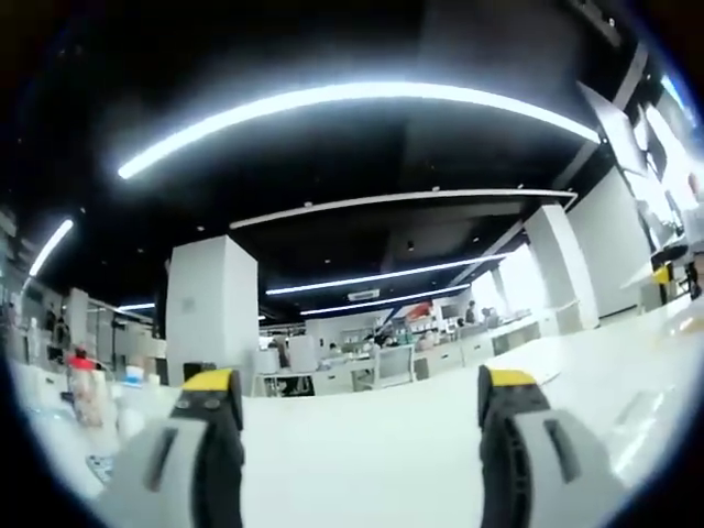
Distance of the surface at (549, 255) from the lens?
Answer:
347.7 centimetres
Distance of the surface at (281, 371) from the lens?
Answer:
240.1 centimetres
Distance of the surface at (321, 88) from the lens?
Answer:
126.0 centimetres
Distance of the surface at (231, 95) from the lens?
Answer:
129.5 centimetres
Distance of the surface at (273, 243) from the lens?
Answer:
353.5 centimetres
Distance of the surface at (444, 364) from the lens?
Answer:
216.8 centimetres
